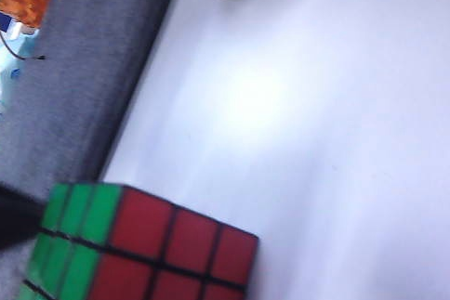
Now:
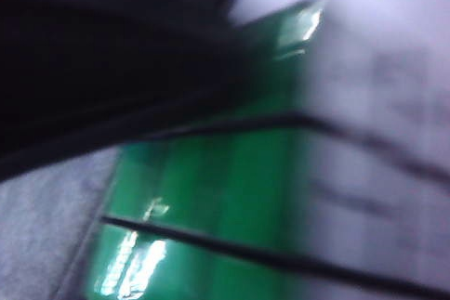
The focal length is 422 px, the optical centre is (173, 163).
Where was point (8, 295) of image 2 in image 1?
out of view
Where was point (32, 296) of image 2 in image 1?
out of view
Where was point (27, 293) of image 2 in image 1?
out of view
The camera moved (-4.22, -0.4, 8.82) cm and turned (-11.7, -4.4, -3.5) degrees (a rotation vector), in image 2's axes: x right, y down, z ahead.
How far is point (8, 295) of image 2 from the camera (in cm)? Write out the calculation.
Same point in image 1: out of view, so can't triangulate
Estimated depth ≈ 25.3 cm
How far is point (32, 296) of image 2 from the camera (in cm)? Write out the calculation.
Same point in image 1: out of view, so can't triangulate
Estimated depth ≈ 22.9 cm
